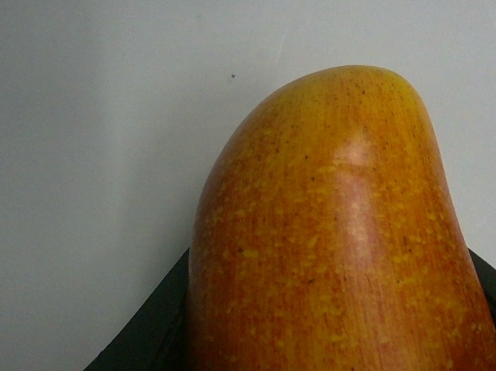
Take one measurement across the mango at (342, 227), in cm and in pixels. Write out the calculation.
Real size ≈ 4.8 cm
Edges: (194, 227), (458, 227)
Apparent size = 458 − 194 = 264 px
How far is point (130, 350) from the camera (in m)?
0.063
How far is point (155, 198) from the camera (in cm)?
11.7
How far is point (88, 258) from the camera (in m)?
0.108
